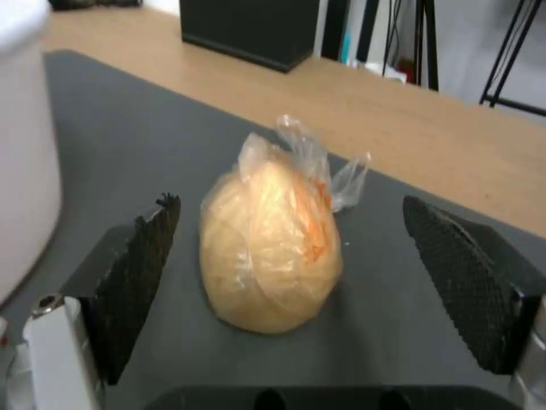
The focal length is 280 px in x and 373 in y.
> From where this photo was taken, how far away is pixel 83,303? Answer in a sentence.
Pixel 83,303 lies at roughly 71 mm from the camera.
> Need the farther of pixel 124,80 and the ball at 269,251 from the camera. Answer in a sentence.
In this photo, of pixel 124,80 and the ball at 269,251, the more distant one is pixel 124,80.
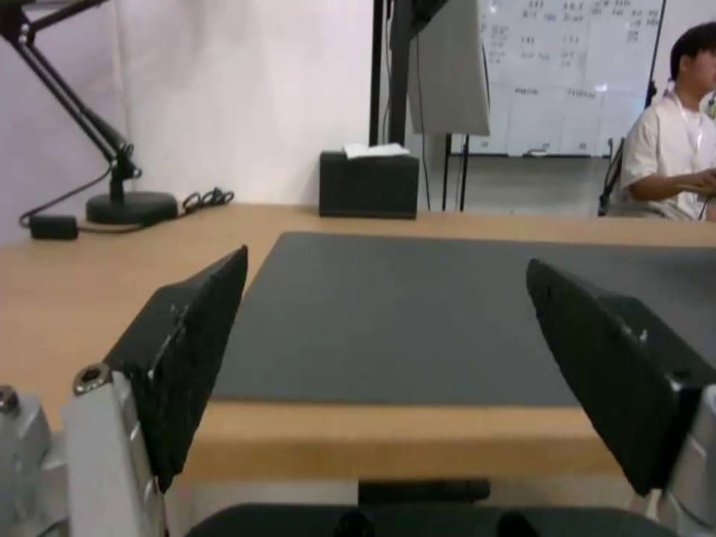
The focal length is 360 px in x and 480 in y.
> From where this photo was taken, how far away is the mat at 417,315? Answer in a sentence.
The mat at 417,315 lies at roughly 367 mm from the camera.
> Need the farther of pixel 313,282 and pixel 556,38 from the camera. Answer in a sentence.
In this photo, of pixel 313,282 and pixel 556,38, the more distant one is pixel 556,38.
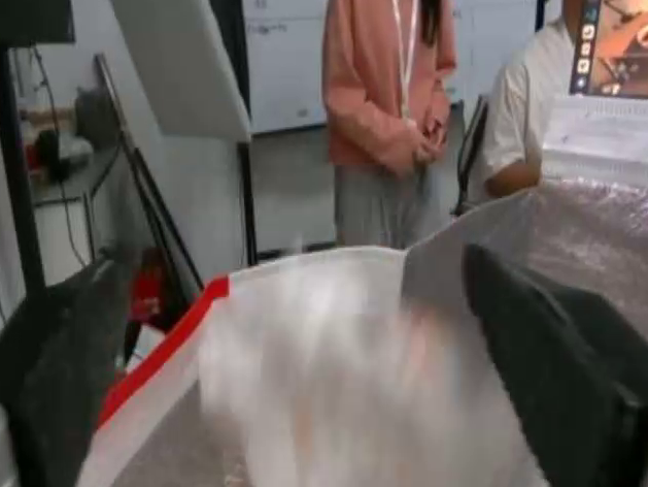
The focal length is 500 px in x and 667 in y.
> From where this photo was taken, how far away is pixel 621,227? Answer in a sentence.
Pixel 621,227 lies at roughly 216 mm from the camera.
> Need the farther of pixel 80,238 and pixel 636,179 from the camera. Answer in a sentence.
In this photo, of pixel 80,238 and pixel 636,179, the more distant one is pixel 80,238.
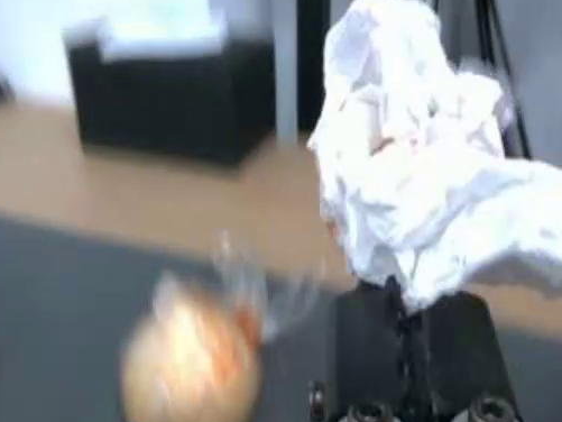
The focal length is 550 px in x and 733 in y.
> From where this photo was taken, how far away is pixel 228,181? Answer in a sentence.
Pixel 228,181 lies at roughly 641 mm from the camera.
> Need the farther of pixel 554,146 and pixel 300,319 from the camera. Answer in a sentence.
In this photo, of pixel 554,146 and pixel 300,319, the more distant one is pixel 554,146.
